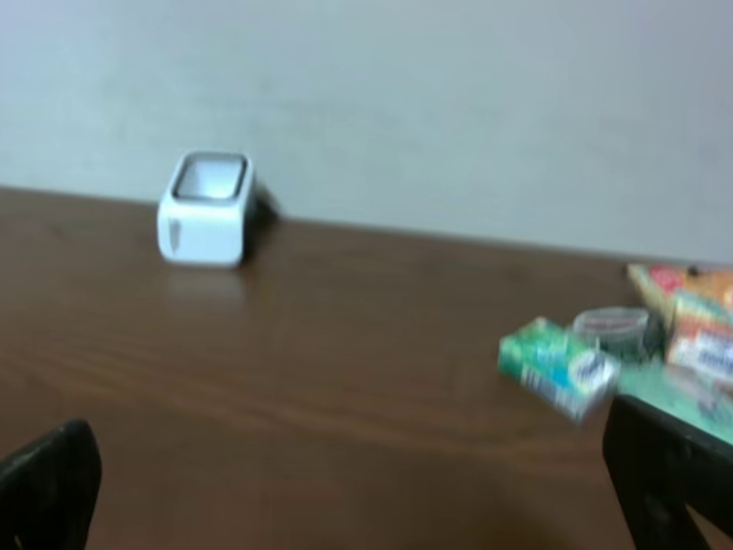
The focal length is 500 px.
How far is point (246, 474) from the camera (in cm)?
29.9
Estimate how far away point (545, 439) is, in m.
0.334
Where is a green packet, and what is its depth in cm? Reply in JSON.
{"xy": [562, 368], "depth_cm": 36.0}
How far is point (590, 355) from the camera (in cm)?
36.5
